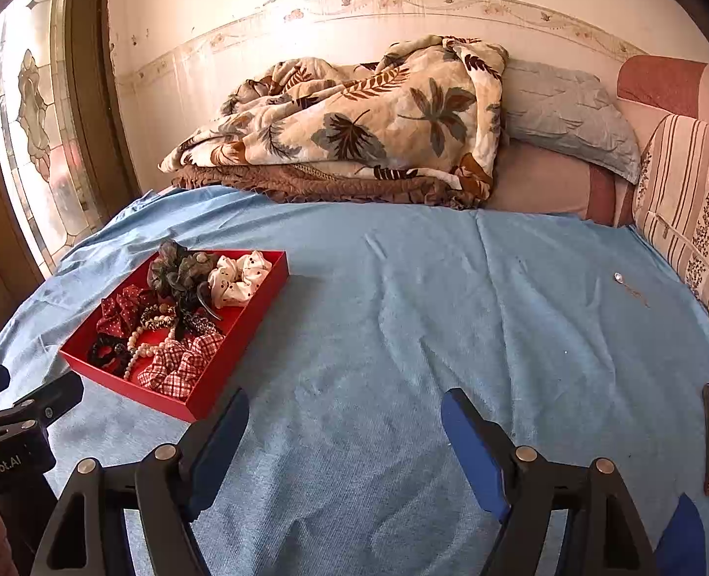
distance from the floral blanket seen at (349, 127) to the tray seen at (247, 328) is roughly 0.431 m
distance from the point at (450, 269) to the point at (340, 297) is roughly 0.152 m
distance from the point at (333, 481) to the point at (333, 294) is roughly 0.219 m
